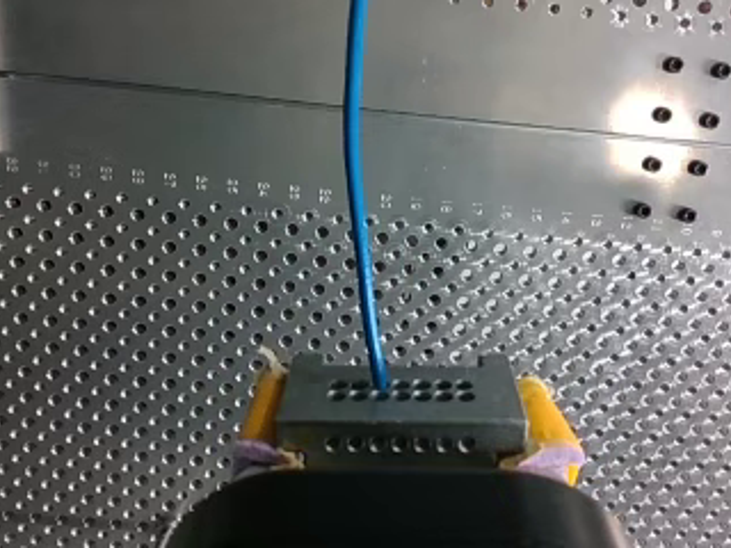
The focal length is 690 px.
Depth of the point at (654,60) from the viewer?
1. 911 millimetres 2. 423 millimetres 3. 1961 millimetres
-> 2
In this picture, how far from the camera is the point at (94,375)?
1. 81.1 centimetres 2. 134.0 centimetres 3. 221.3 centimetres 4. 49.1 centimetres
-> 4
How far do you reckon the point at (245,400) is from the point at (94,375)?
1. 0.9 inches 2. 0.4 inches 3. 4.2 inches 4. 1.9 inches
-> 3
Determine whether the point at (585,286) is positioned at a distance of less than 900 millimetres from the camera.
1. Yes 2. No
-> 1
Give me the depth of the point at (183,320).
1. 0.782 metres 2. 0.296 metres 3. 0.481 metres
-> 3
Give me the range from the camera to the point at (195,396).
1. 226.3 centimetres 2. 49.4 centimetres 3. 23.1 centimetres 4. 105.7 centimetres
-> 2
